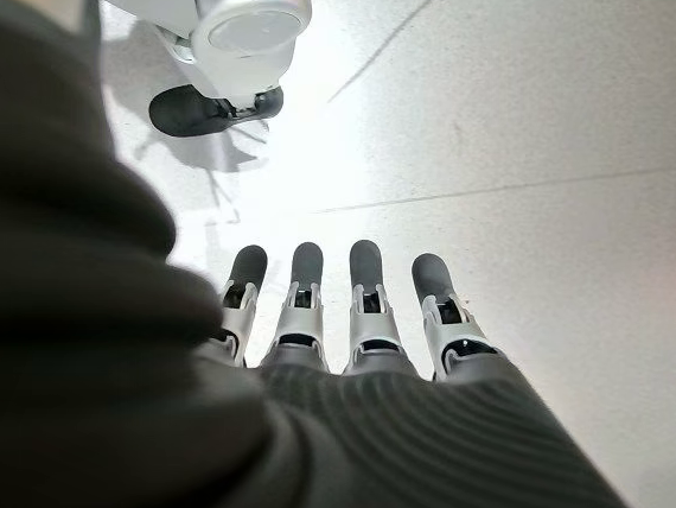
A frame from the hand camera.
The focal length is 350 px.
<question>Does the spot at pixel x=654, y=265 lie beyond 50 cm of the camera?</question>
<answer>Yes</answer>
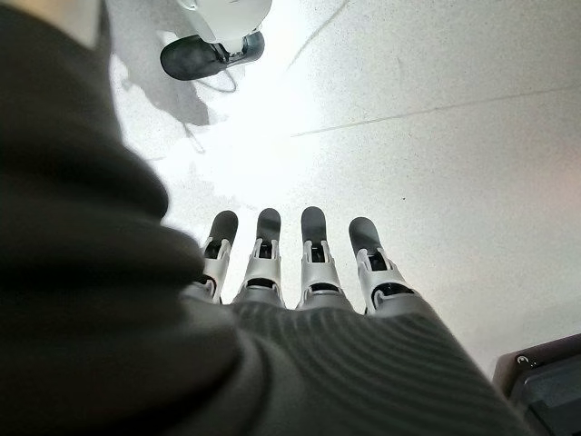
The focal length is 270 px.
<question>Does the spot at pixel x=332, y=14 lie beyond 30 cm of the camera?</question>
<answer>Yes</answer>
